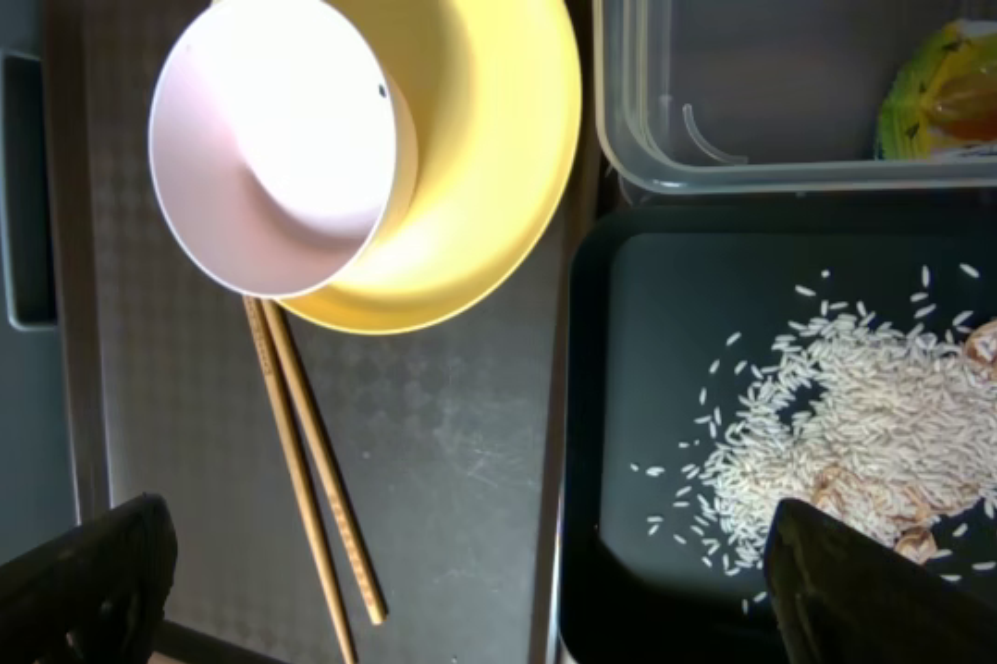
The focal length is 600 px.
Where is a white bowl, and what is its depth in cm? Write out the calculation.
Pixel: (280, 126)
Endpoints: (168, 223), (377, 61)
Span in pixels = sqrt((377 - 168)^2 + (223 - 61)^2) = 264 px
Real span: about 11.5 cm
Distance from the camera = focal length * real span / span in pixels = 600 * 11.5 / 264 = 26.1 cm
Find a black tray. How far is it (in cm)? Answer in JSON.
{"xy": [687, 270], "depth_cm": 23.7}
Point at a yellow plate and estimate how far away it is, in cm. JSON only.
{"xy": [478, 56], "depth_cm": 24.9}
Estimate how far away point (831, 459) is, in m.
0.223
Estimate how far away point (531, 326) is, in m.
0.262
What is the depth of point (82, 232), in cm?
34.1
